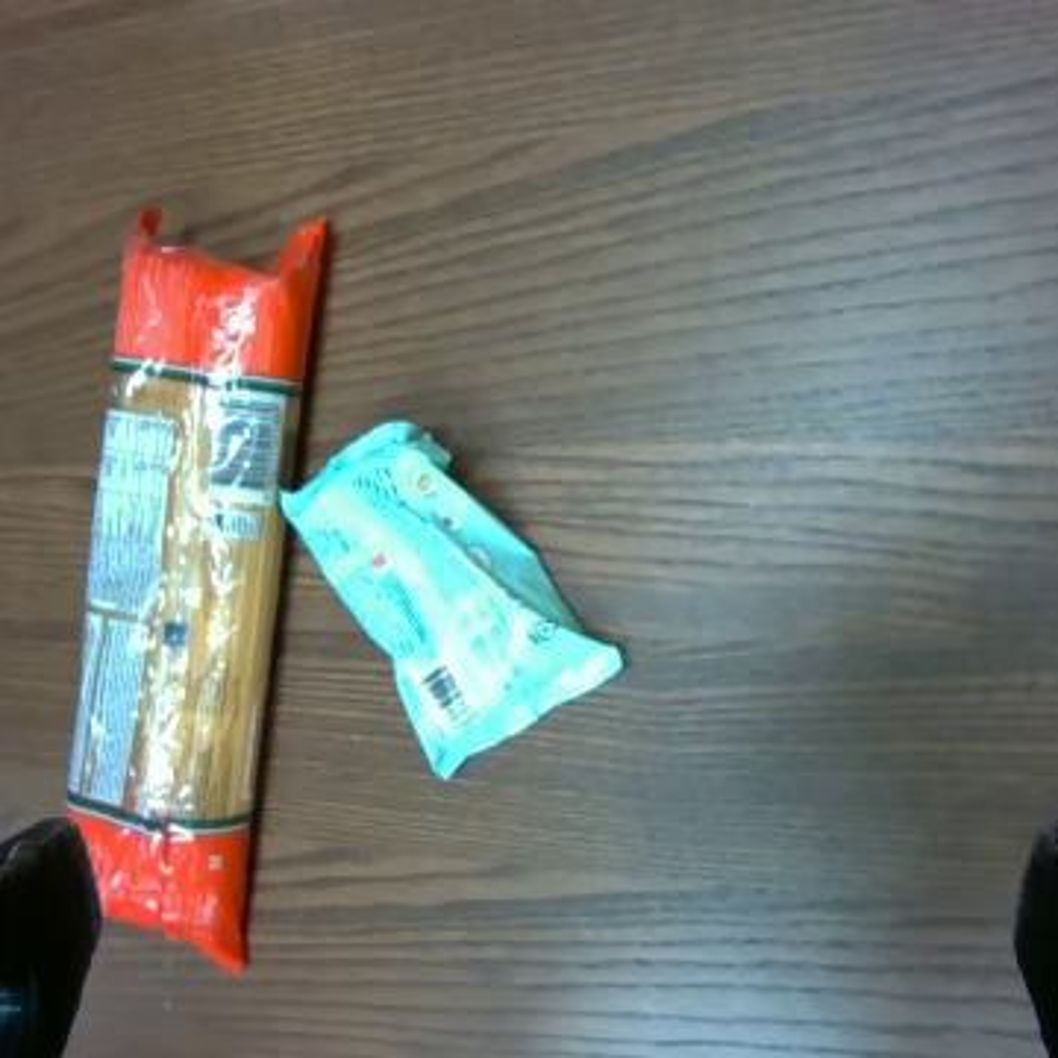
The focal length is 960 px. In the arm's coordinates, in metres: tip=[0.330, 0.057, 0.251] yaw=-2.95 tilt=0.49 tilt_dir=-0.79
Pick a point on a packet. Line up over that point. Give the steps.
Packet: at (439, 583)
Where the gripper would land: (763, 607)
Offset right in the image: about -0.117 m
Offset up in the image: about 0.007 m
Image right, in the arm's axes = (cos(yaw), sin(yaw)) = (cos(-2.95), sin(-2.95)) = (-0.982, -0.190)
Image up, in the arm's axes = (-sin(yaw), cos(yaw)) = (0.190, -0.982)
Move = offset right * image right + offset up * image up = -0.117 * (-0.982, -0.190) + 0.007 * (0.190, -0.982) = (0.116, 0.015) m
New position = tip + move = (0.330, 0.057) + (0.116, 0.015) = (0.446, 0.072) m
Distance to move = sqrt(0.116^2 + 0.015^2) = 0.117 m
Lined up already (within 0.02 m)? 0.117 >= 0.02, so no
